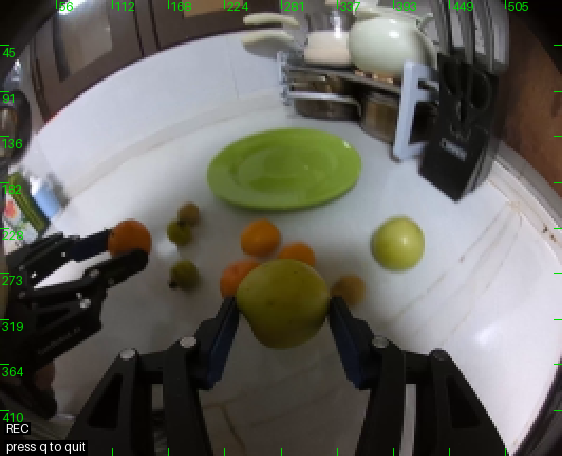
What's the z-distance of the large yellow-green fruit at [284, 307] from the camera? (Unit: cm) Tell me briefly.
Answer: Depth: 9.5 cm.
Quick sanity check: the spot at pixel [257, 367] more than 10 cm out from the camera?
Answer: Yes.
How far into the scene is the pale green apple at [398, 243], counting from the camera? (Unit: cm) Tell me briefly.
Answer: Somewhere near 16.1 cm.
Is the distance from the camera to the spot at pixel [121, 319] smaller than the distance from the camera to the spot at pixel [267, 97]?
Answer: Yes.
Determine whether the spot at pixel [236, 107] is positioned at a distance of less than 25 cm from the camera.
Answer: No.
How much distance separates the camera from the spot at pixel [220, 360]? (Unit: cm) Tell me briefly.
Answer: I'd say 7.5 cm.
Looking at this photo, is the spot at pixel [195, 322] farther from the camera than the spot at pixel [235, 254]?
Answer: No.
